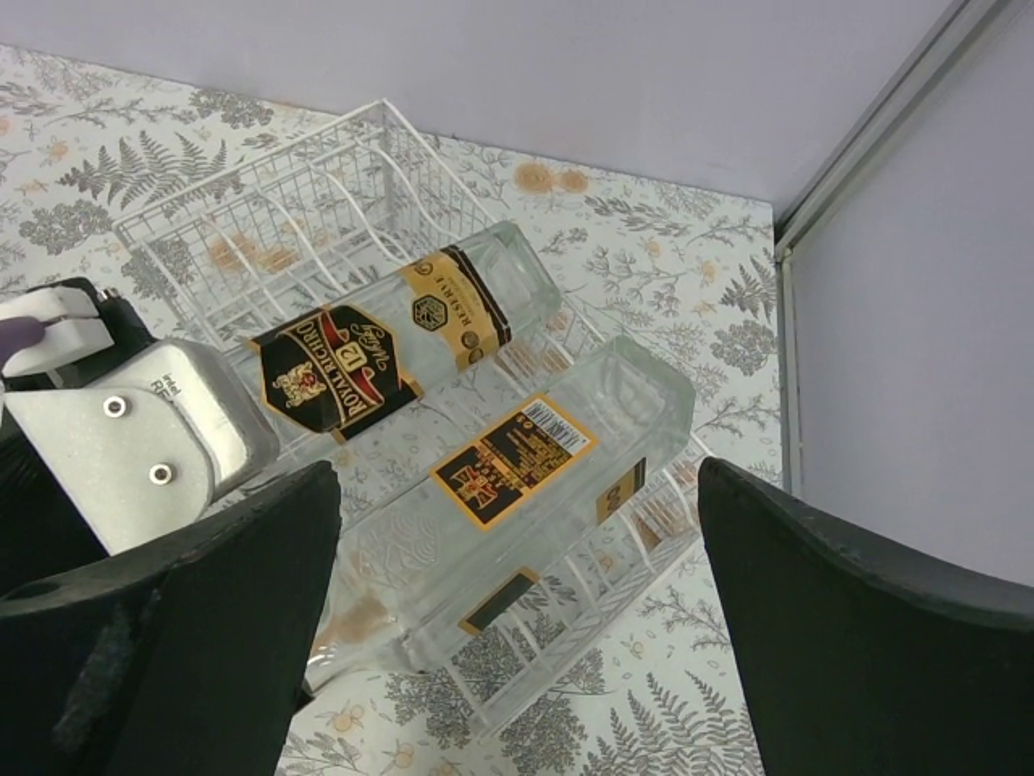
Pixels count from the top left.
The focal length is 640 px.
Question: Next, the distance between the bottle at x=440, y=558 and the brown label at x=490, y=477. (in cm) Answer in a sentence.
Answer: The distance is about 4.4cm.

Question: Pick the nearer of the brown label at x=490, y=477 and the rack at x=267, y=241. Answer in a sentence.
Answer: The brown label is closer.

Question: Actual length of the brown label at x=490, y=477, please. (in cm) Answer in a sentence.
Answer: It's 7.1cm long.

